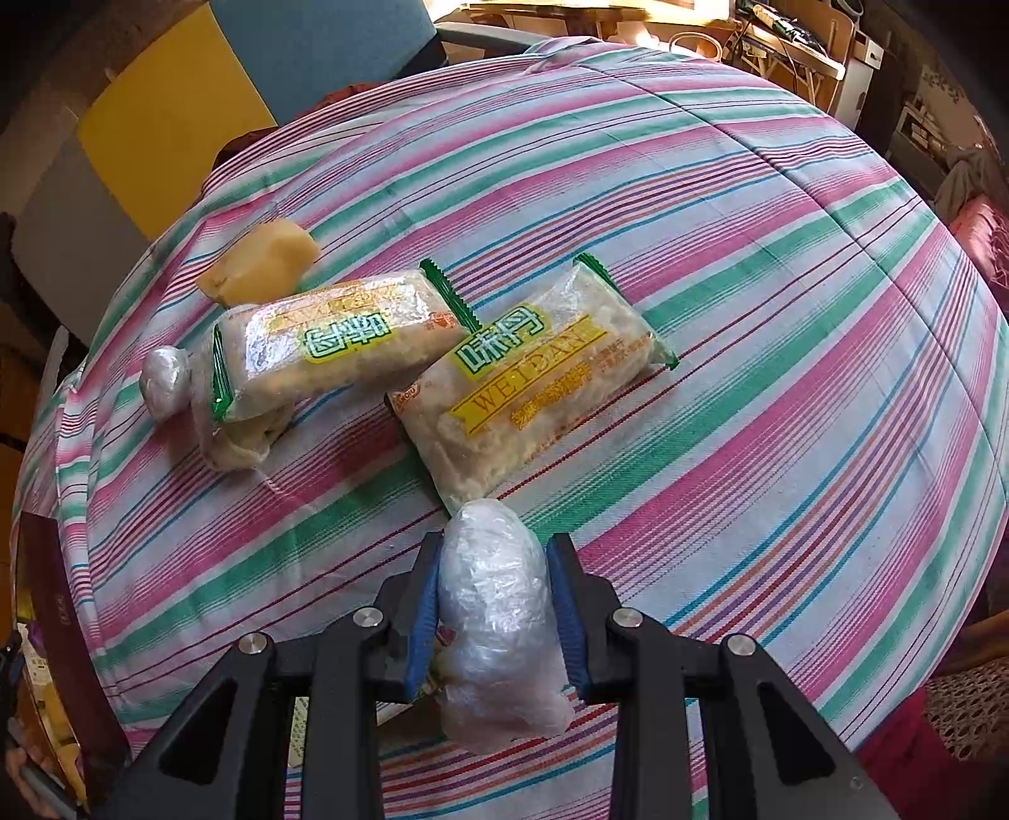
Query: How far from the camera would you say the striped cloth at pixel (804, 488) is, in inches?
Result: Approximately 4.5 in.
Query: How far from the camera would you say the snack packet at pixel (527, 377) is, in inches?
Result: Approximately 4.9 in.
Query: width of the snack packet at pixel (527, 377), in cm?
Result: Approximately 4.7 cm.
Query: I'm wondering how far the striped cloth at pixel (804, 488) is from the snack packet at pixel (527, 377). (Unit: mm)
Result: Approximately 117 mm.
